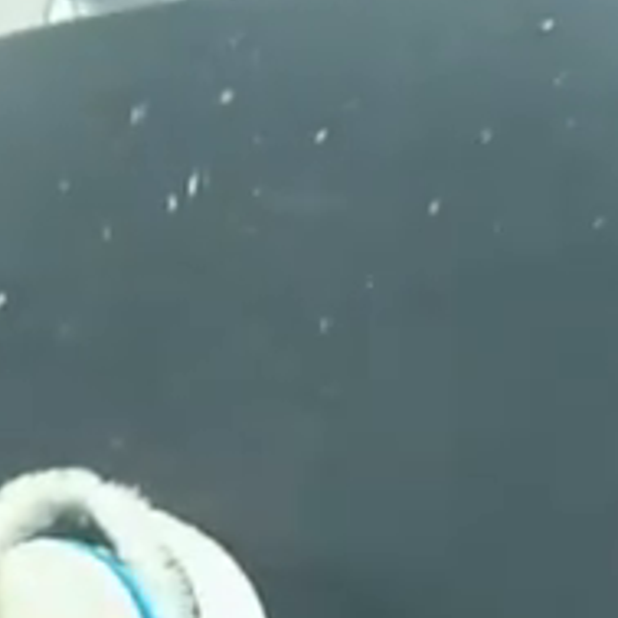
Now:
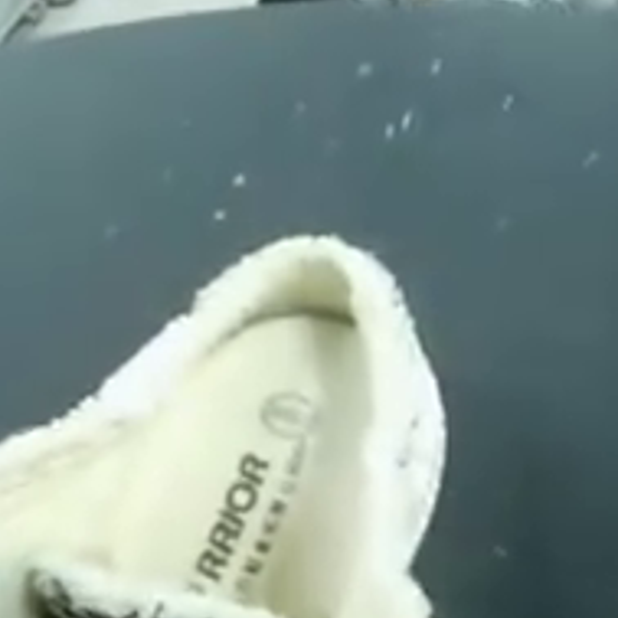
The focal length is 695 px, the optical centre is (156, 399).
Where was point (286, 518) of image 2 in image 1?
out of view
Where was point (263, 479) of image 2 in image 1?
out of view
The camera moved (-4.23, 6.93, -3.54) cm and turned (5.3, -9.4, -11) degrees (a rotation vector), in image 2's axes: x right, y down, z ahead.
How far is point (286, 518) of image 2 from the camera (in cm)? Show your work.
In image 1: out of view, so can't triangulate
Depth ≈ 17.1 cm
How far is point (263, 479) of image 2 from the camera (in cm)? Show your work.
In image 1: out of view, so can't triangulate
Depth ≈ 17.8 cm
